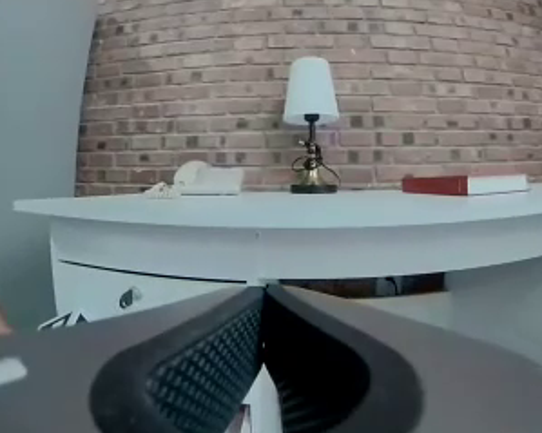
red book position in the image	x=463, y=182
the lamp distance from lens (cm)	72.4
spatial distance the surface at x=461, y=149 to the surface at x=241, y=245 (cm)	89.5
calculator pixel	no calculator visible
